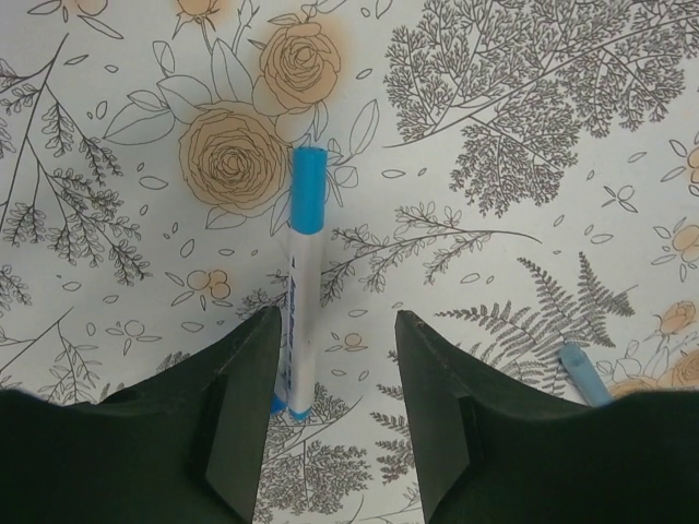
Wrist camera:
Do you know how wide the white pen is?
1.3 centimetres
